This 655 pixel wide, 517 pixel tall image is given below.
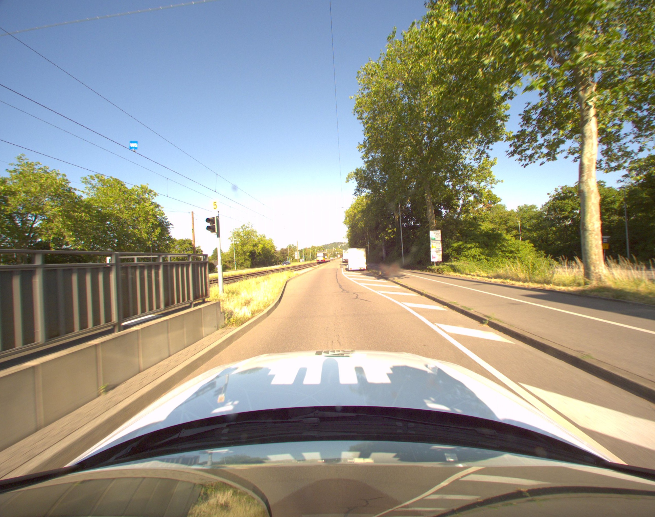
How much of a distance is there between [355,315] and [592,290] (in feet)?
21.8

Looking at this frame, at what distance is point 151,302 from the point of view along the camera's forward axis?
3.50 metres

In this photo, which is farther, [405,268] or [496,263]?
[405,268]

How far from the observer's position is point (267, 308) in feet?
22.8

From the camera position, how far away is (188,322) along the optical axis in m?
4.09

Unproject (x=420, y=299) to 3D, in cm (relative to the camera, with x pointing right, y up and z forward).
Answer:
(308, -145, 849)

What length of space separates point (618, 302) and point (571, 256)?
43288 millimetres

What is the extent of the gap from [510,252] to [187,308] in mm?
20363

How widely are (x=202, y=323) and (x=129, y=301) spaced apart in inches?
56.8

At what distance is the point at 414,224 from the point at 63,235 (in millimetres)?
43183

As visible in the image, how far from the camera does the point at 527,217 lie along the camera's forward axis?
5247 centimetres

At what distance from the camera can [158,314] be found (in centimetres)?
379

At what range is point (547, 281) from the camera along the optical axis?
8.91 meters

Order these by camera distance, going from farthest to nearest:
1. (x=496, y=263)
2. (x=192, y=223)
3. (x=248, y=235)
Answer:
(x=248, y=235) > (x=192, y=223) > (x=496, y=263)

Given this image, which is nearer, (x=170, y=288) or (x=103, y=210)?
(x=170, y=288)

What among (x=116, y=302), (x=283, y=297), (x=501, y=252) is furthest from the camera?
(x=501, y=252)

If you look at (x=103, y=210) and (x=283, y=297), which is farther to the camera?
(x=103, y=210)

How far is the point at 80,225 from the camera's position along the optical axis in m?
23.8

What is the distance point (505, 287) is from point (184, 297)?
33.3 ft

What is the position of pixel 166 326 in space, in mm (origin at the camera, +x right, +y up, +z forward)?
(-2407, -1003, 3566)

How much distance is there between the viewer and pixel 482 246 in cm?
1706

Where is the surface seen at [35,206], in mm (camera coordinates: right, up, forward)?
(-25827, 4368, 21337)

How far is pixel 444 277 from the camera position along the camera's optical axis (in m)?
13.7
